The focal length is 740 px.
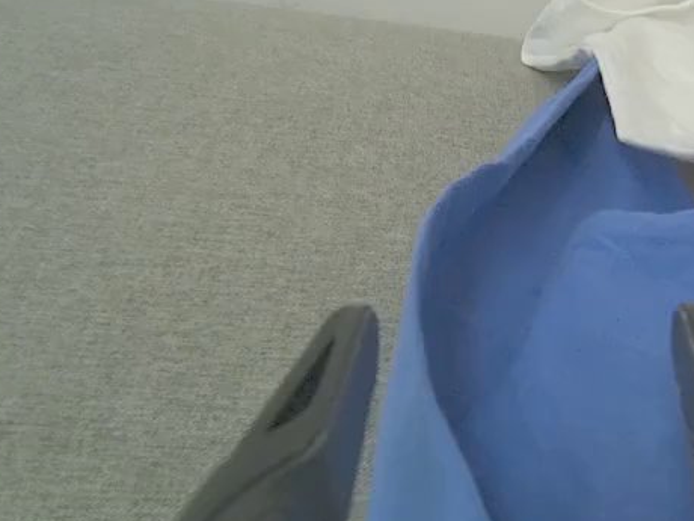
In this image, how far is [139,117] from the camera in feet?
0.93

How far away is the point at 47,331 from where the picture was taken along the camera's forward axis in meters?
0.20

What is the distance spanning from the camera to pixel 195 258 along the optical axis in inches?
8.77

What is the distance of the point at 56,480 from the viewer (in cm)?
17.4

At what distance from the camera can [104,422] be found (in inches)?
7.23

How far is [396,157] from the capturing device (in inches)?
10.29

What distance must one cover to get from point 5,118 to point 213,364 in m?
0.14

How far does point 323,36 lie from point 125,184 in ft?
0.46

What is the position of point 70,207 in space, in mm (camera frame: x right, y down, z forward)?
(-77, -16, 242)

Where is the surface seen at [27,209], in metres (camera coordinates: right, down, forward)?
(-0.088, -0.015, 0.242)

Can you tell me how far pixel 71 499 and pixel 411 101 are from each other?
185 millimetres

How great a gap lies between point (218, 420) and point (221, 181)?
0.09m

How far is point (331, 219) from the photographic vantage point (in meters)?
0.23

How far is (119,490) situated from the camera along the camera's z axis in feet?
0.56

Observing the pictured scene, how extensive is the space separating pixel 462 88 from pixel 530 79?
3.5 centimetres

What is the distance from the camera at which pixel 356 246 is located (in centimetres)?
22.4

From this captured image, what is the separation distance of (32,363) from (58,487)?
36 millimetres

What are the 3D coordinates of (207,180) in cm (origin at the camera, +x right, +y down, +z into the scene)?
(-4.2, -2.5, 25.1)
